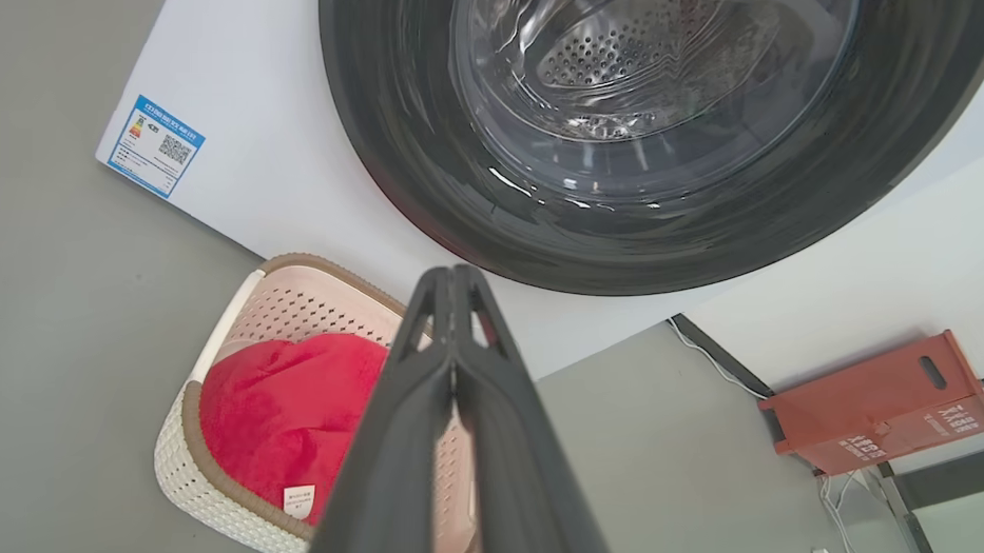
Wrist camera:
Scanned at equal distance, which of the blue-bordered label at (158, 142) or the red box at (904, 402) would fill more pixels of a time-of-flight sensor's image?
(A) the blue-bordered label
(B) the red box
Answer: B
Which half of the frame is the worse place to drop a tool that must not touch the blue-bordered label at (158, 142), left or right?
(A) left
(B) right
Answer: A
The red box at (904, 402) sits toward which compass direction, west or east, if this photo was taken with the camera level and looking south?
(A) east
(B) west
Answer: B
